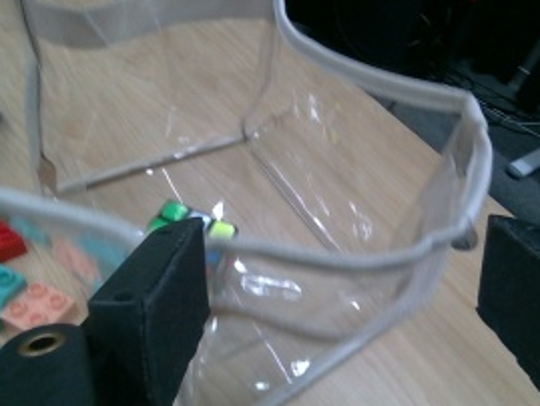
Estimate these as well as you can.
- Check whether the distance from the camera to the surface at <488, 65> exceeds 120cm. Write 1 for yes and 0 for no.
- 1
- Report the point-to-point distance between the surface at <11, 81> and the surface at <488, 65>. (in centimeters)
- 221.6cm.
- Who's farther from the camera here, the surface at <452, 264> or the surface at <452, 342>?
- The surface at <452, 264>.
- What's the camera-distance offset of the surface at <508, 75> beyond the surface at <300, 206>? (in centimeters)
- 168.6cm.
